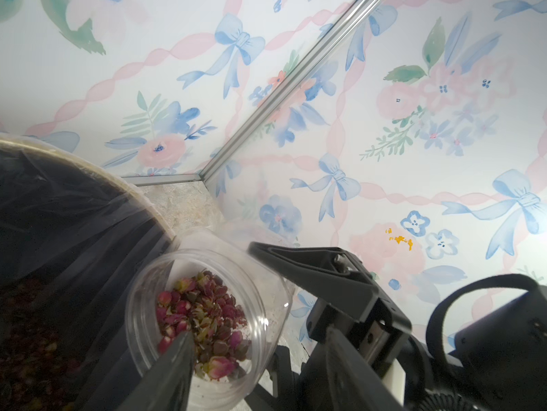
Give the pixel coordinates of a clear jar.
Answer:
[207,319]

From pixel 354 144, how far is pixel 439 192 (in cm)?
23.6

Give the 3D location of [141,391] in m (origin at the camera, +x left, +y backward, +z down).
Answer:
(0.037, -0.060, 0.048)

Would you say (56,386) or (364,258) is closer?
(56,386)

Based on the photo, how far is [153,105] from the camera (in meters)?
0.44

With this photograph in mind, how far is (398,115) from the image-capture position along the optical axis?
60.8cm

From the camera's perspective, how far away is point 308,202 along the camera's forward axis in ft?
2.37

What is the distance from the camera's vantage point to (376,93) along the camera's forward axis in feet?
2.04

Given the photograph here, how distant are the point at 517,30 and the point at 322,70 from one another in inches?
15.62

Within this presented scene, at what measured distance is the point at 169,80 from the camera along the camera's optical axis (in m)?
0.42

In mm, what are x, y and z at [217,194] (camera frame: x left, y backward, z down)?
(211, -837, -37)

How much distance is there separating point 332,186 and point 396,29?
0.39 metres

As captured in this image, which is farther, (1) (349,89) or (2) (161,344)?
(1) (349,89)

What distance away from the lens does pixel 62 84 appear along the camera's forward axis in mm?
309

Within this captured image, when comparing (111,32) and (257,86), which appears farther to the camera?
(257,86)

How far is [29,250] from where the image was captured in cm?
21.6

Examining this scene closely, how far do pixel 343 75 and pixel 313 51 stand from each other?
0.10 meters

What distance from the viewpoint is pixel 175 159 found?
64.1 cm
